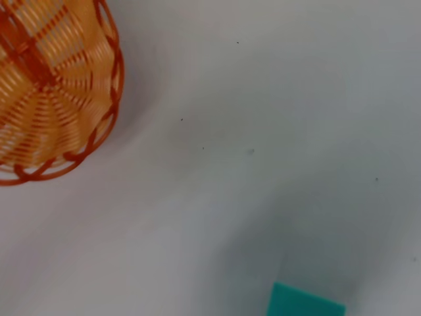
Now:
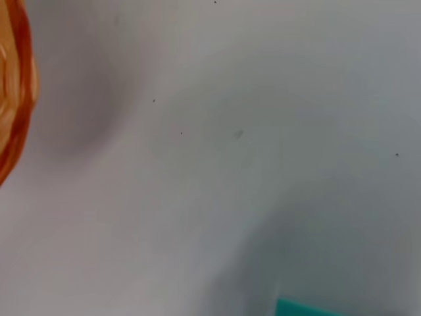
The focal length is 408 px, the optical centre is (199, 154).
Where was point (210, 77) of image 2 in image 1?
[228, 100]
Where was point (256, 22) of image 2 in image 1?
[269, 59]
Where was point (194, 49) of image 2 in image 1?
[216, 76]
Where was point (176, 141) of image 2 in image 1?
[196, 150]
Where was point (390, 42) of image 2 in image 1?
[376, 83]
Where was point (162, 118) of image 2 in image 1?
[186, 131]
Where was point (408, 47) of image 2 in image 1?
[391, 88]
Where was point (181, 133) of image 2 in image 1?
[201, 144]
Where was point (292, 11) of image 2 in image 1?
[298, 52]
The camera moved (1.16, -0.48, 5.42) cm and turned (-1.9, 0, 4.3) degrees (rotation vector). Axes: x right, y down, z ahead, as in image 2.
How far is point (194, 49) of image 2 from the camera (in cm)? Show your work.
Same point in image 1: (216, 76)
Lens distortion: small
Without the rotation = (216, 76) rotated by (1.9, 0, -4.3) degrees = (210, 61)
Disparity in x = 210 - 194 = 16 px
Pixels from centre = 210 - 199 = 11 px
Depth = (focal length · move right - pixels from centre · move ahead) / disparity = (408 · 1.16 - 11 · 5.42) / 16 = (473.28 - 59.62) / 16 = 413.66 / 16 = 25.9 cm
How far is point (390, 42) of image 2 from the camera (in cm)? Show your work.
Same point in image 1: (376, 83)
Lens distortion: small
Without the rotation = (376, 83) rotated by (1.9, 0, -4.3) degrees = (371, 56)
Disparity in x = 371 - 390 = -19 px
Pixels from centre = 371 - 199 = 172 px
Depth = (focal length · move right - pixels from centre · move ahead) / disparity = (408 · 1.16 - 172 · 5.42) / (-19) = (473.28 - 932.24) / (-19) = -458.96 / (-19) = 24.2 cm
